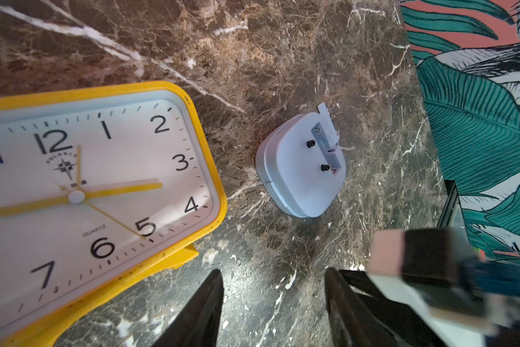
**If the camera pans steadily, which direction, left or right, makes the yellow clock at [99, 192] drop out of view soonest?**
right

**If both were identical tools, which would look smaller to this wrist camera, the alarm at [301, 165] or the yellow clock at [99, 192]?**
the alarm

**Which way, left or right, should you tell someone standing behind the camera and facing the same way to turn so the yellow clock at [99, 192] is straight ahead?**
left

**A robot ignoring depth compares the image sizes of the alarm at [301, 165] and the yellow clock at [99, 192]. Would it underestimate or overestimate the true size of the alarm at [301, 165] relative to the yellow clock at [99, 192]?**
underestimate

